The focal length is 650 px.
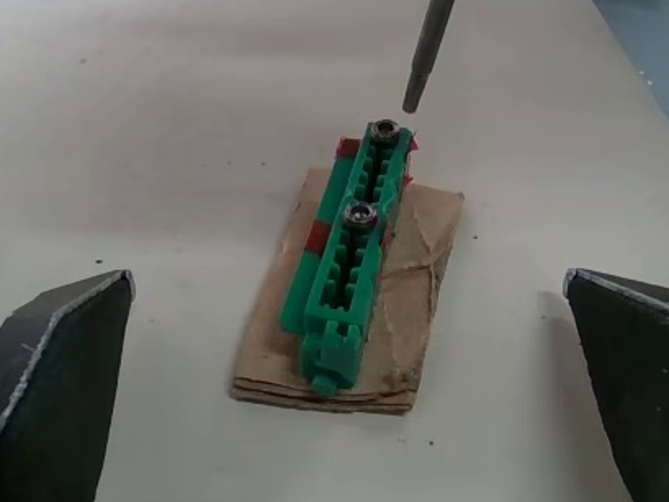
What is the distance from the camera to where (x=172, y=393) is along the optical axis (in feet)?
0.314

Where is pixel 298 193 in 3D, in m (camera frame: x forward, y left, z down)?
(0.126, 0.007, -0.011)

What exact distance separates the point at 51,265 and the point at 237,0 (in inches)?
4.00

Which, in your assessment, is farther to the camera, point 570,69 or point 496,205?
point 570,69

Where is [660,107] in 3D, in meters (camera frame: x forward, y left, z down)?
(0.151, -0.074, -0.033)

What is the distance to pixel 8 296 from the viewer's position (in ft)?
0.349

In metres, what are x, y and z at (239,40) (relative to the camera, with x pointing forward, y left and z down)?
(0.164, 0.025, -0.054)

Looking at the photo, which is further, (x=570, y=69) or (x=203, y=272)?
(x=570, y=69)

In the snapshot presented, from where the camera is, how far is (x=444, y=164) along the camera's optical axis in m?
0.134

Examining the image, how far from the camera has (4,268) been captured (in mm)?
110

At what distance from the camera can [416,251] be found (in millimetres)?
111

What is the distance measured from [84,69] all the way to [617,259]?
126 millimetres

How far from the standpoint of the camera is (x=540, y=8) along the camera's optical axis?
0.182m

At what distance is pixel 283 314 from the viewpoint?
0.093 metres

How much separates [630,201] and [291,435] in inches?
3.22

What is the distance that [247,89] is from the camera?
0.150 meters

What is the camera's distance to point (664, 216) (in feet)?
0.413

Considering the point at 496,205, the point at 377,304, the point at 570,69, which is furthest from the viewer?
the point at 570,69

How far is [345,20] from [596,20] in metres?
0.068

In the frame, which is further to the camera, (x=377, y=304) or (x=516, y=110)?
(x=516, y=110)

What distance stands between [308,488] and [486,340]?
3.7 centimetres

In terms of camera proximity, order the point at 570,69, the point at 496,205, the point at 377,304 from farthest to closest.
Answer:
the point at 570,69
the point at 496,205
the point at 377,304

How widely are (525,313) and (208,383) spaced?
0.053 m
